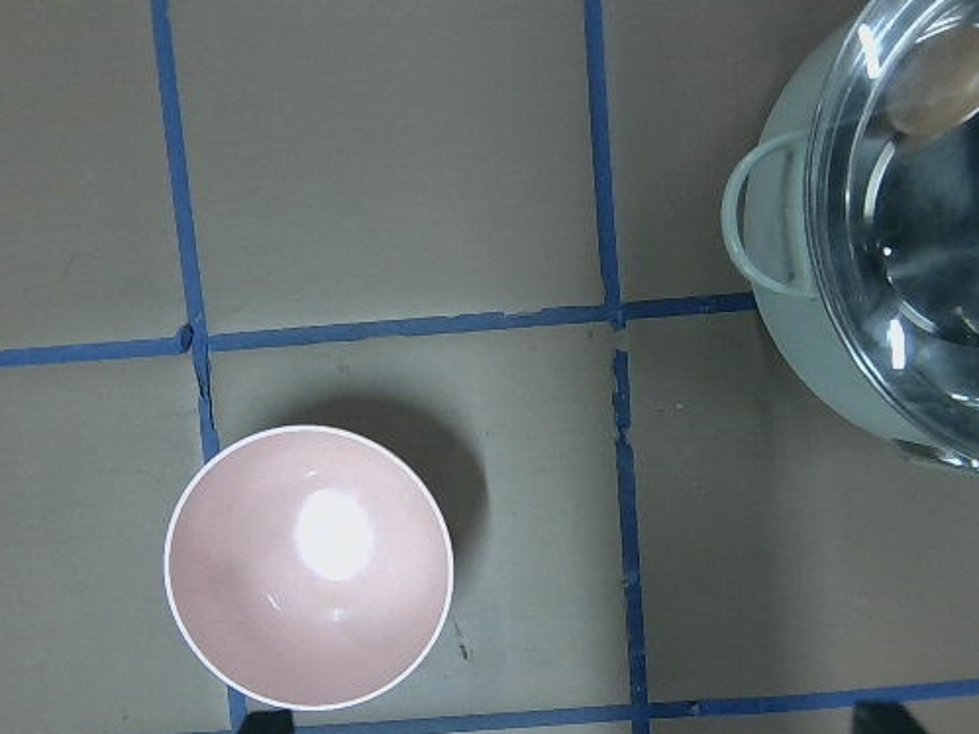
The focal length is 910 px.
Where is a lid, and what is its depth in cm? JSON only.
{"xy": [964, 173], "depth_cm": 46.5}
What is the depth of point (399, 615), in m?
0.510
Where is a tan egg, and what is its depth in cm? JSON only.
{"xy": [946, 81], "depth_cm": 42.7}
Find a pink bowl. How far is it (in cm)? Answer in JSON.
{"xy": [309, 546], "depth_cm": 53.0}
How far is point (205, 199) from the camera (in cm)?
51.6
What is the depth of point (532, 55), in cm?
50.4
